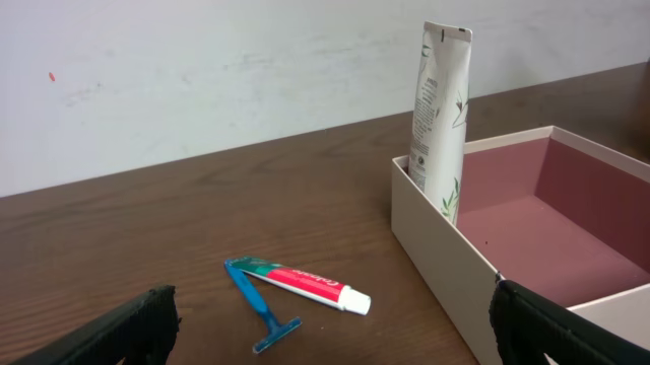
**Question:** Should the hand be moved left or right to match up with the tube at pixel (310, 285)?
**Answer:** Left.

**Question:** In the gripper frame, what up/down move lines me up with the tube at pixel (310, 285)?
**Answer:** 5.5 inches down.

